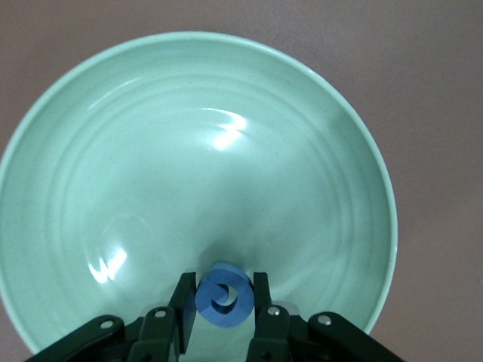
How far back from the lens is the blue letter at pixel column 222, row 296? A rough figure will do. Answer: Roughly 14cm.
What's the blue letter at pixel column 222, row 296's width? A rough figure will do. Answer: Roughly 3cm.
